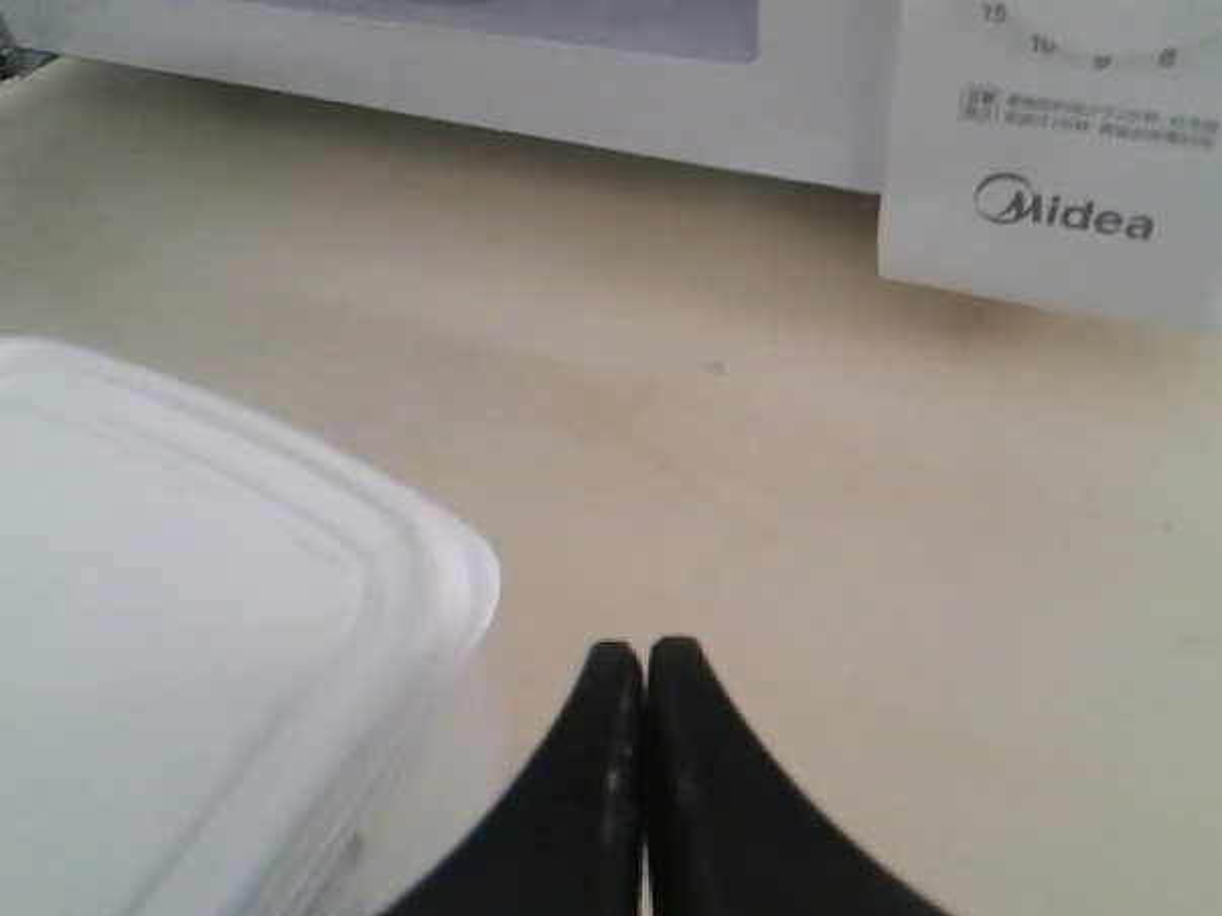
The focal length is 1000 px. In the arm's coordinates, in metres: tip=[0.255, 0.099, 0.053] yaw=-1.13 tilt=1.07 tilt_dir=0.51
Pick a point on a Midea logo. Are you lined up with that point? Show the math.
Midea logo: pixel (1062, 207)
Where the gripper would land if it went straight down: (680, 891)
Offset right in the picture ≈ 0.086 m
Offset up in the picture ≈ 0.120 m
Picture right, in the arm's axes = (cos(yaw), sin(yaw)) = (cos(-1.13), sin(-1.13)) = (0.427, -0.904)
Picture up, in the arm's axes = (-sin(yaw), cos(yaw)) = (0.904, 0.427)
Move = offset right × picture right + offset up × picture up = 0.086 × (0.427, -0.904) + 0.120 × (0.904, 0.427) = (0.145, -0.027) m
New position = tip + move = (0.255, 0.099) + (0.145, -0.027) = (0.400, 0.072) m
Length of the move = √(0.145² + (-0.027)²) = 0.147 m
Lined up (within 0.02 m)? 0.147 ≥ 0.02, so no
